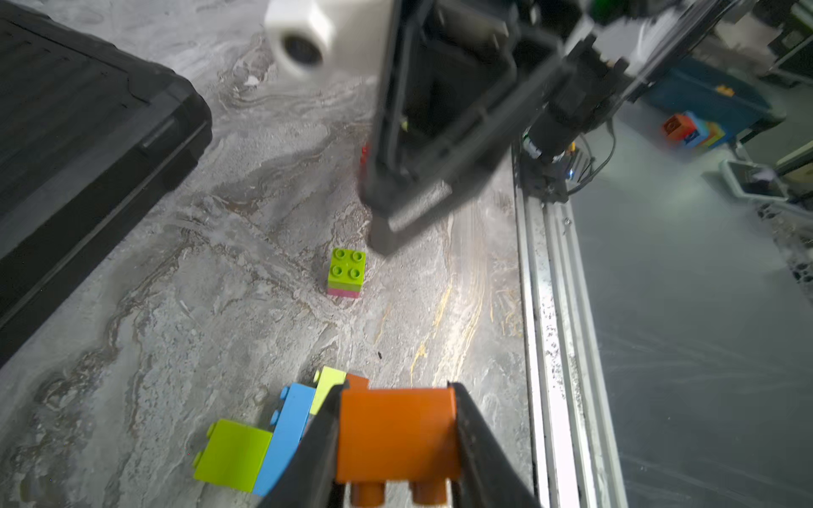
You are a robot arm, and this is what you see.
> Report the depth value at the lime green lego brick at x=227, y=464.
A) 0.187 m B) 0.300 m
A) 0.187 m
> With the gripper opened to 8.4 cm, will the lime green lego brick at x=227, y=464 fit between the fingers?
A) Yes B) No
A) Yes
